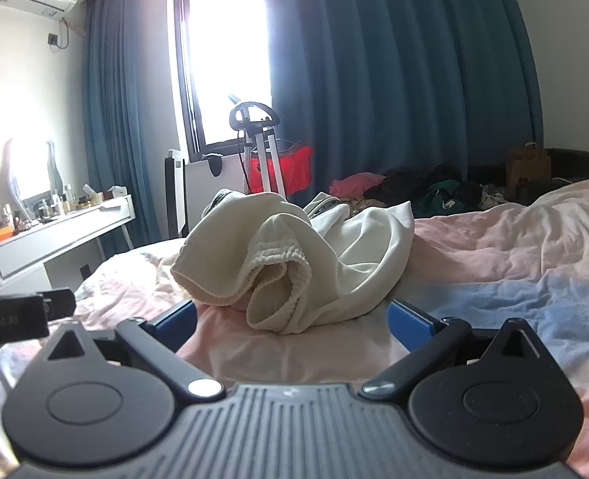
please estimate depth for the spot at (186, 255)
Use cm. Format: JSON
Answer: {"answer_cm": 37.4}
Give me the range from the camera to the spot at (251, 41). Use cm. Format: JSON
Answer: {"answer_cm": 157.8}
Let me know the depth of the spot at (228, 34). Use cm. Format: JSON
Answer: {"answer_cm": 158.5}
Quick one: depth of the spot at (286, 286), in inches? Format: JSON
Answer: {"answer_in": 15.8}
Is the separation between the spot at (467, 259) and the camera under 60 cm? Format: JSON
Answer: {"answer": true}
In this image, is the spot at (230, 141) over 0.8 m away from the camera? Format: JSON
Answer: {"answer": true}
